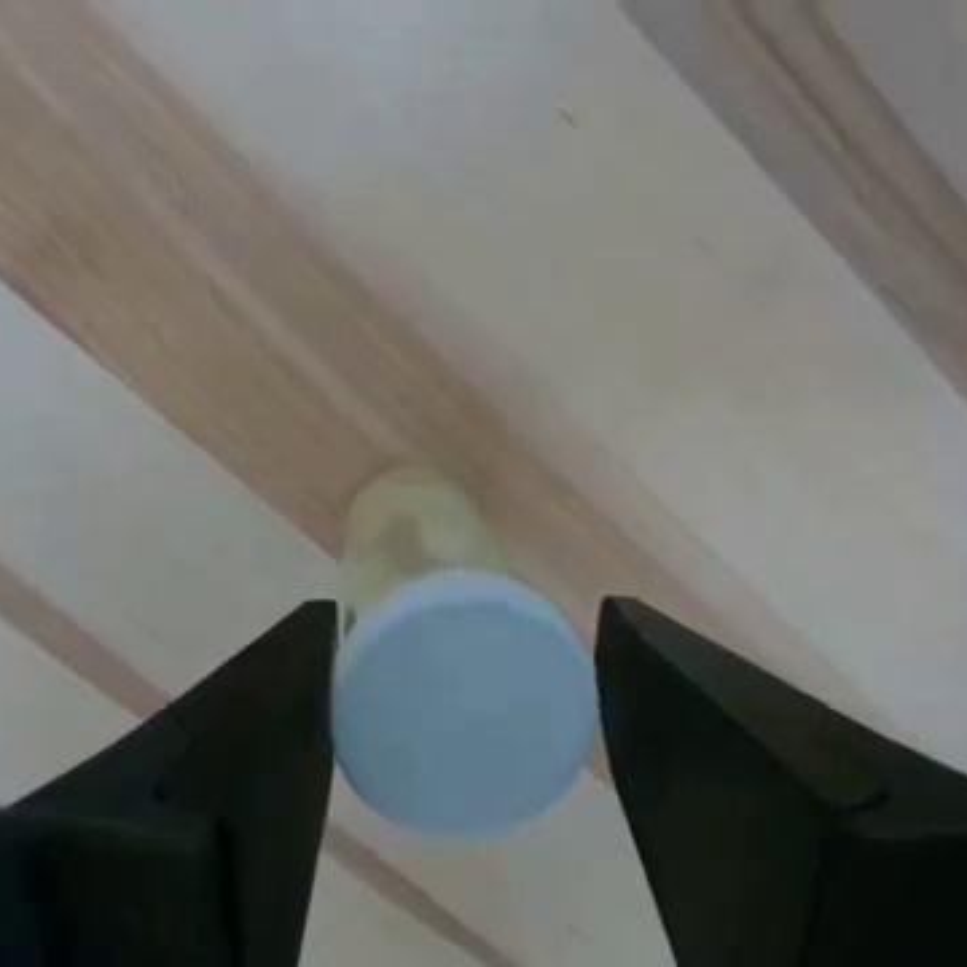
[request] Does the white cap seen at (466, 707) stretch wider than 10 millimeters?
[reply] yes
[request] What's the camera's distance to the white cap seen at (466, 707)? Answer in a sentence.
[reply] From where the picture was taken, the white cap seen at (466, 707) is about 86 millimeters away.
